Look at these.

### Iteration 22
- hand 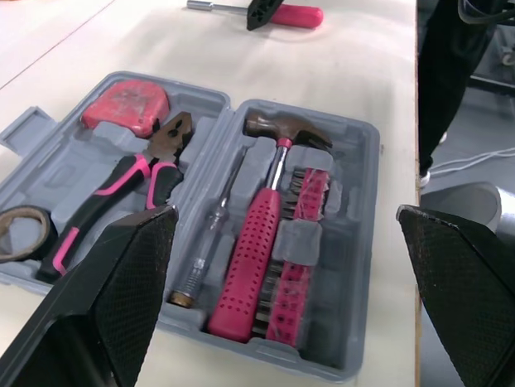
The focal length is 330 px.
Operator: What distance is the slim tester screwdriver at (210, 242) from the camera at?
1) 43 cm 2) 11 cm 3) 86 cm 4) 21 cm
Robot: 4
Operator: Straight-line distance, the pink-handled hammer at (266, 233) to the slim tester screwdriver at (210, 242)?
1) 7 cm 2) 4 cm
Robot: 2

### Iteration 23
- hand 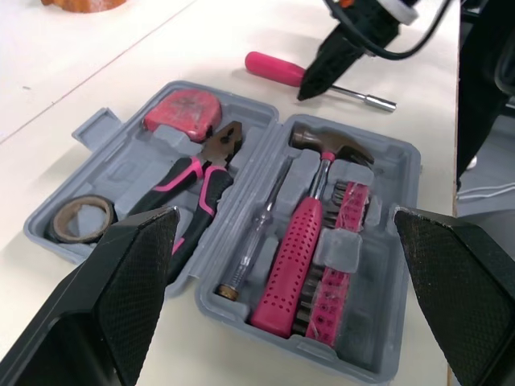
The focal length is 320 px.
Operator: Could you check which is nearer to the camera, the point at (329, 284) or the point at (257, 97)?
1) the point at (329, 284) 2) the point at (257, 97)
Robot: 1
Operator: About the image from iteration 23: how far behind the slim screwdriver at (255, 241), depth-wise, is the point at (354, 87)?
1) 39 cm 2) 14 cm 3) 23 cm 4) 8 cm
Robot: 2
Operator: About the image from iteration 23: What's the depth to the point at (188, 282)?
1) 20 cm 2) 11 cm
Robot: 1
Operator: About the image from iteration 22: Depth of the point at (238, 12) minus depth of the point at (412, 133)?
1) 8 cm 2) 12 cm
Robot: 2
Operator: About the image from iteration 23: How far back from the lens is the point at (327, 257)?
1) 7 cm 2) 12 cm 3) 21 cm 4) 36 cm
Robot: 3
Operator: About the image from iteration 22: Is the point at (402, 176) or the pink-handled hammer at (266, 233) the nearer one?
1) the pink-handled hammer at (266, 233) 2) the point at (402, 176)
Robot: 1
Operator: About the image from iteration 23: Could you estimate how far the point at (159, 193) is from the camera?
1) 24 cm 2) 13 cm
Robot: 1
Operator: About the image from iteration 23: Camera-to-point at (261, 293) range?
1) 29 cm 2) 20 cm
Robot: 2
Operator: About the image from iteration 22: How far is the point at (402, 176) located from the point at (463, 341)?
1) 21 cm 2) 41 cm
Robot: 1
